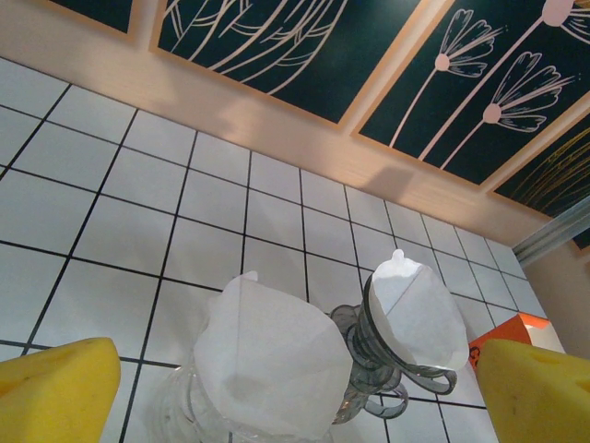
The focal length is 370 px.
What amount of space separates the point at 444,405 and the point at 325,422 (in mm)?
372

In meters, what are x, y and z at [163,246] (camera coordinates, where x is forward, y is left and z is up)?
(0.459, 0.163, -0.029)

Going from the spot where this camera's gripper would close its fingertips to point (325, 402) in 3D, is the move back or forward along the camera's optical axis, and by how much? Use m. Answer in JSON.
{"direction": "forward", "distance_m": 0.142}

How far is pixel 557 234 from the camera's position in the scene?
2.804 feet

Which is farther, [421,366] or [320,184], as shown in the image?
[320,184]

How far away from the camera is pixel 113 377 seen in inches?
3.63

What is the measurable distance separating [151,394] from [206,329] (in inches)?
7.26

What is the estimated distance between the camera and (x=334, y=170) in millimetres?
711

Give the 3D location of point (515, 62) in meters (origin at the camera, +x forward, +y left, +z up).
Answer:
(0.564, -0.348, 0.252)

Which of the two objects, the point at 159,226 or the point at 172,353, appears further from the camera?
the point at 159,226

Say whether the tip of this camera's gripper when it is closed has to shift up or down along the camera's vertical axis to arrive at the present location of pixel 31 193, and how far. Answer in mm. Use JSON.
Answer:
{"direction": "up", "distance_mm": 69}

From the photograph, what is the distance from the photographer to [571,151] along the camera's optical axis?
0.703 m

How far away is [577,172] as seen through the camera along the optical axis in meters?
0.744

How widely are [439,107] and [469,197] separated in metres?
0.256

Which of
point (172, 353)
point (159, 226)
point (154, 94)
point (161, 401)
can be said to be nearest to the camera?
point (161, 401)

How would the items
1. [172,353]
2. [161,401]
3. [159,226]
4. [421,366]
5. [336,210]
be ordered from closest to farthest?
[421,366]
[161,401]
[172,353]
[159,226]
[336,210]

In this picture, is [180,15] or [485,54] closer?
[180,15]

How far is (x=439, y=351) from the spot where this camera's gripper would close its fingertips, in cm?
28.6

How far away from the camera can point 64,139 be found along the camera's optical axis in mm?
489

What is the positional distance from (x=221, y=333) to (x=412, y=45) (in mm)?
499

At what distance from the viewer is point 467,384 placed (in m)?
0.553

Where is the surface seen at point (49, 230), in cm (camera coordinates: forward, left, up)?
(40.4, 27.3, -0.7)

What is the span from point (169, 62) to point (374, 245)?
451mm

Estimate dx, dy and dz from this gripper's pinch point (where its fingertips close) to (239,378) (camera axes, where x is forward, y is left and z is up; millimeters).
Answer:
(189, 43, -87)

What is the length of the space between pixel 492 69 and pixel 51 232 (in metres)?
0.660

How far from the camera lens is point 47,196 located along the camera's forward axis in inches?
16.84

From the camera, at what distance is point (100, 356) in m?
0.086
